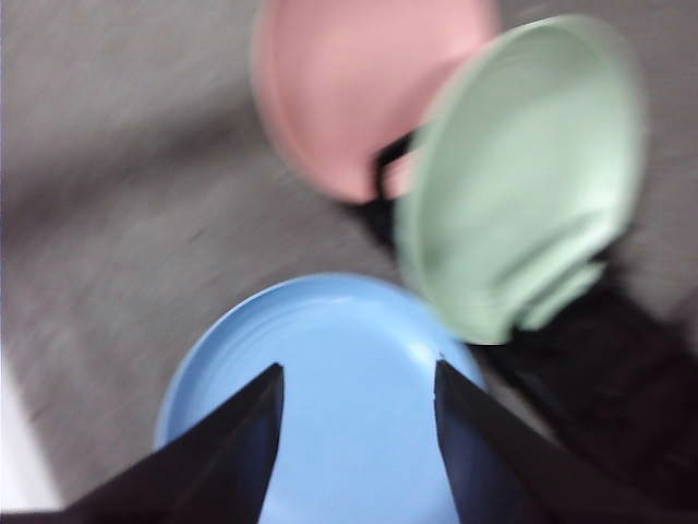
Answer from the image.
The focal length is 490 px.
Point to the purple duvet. Not found.
